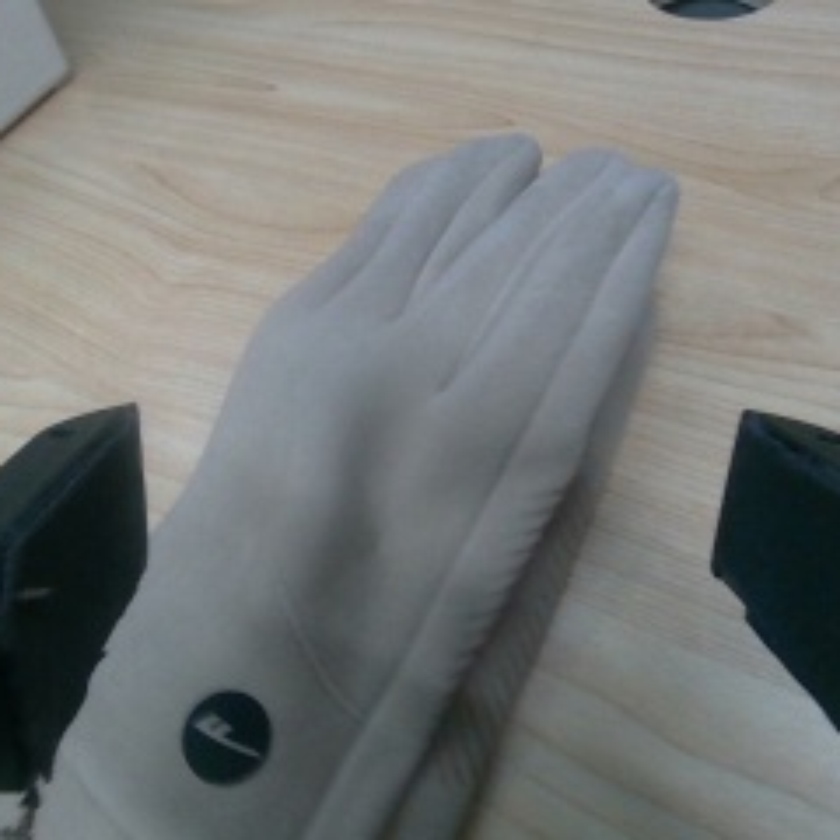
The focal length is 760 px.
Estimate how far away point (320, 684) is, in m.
0.15
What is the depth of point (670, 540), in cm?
17.0
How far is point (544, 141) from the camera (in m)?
0.26
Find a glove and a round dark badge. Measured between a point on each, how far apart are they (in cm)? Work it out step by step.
Glove: at (344, 544), depth ≈ 16.2 cm
Round dark badge: at (225, 729), depth ≈ 14.2 cm
Gap in the image plane ≈ 3.8 cm
Depth gap = 16.2 - 14.2 = 2.0 cm
Distance = sqrt(gap in the image plane^2 + depth gap^2) = sqrt(3.8^2 + 2.0^2) = 4.3 cm
